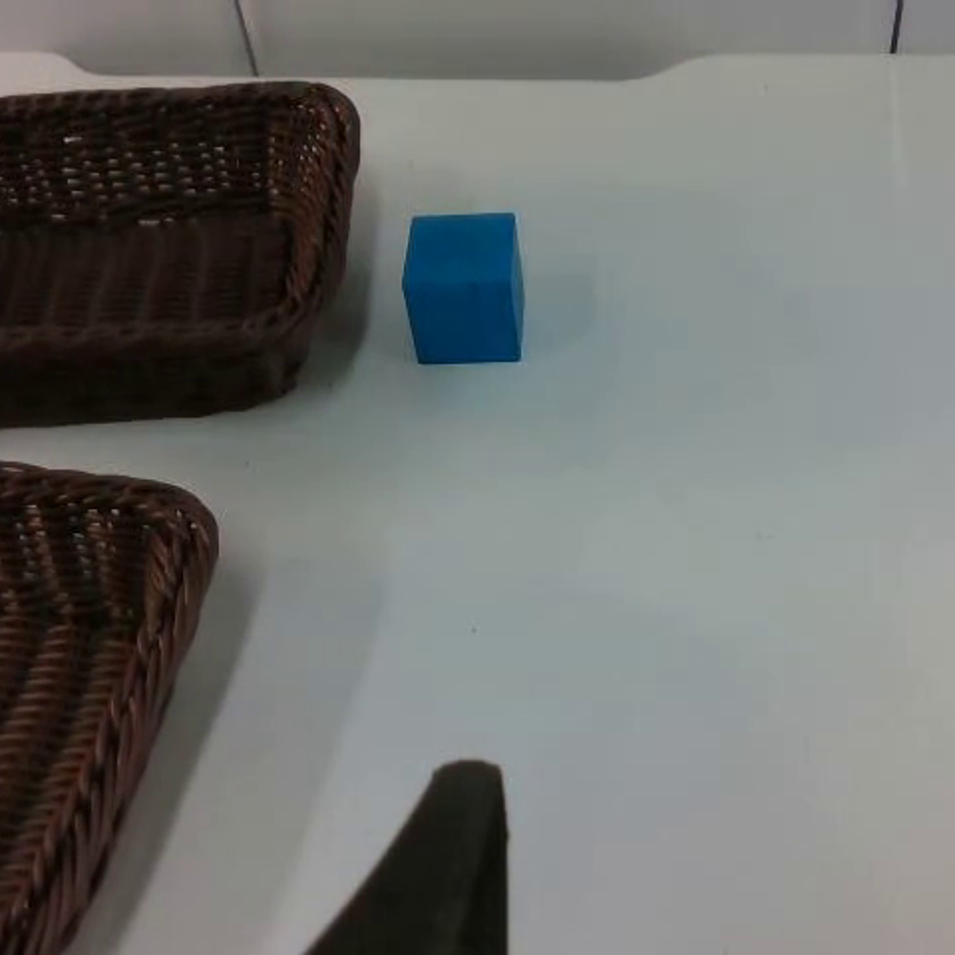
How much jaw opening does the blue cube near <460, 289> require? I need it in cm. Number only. 5.4
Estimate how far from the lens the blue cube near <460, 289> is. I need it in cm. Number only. 53.7
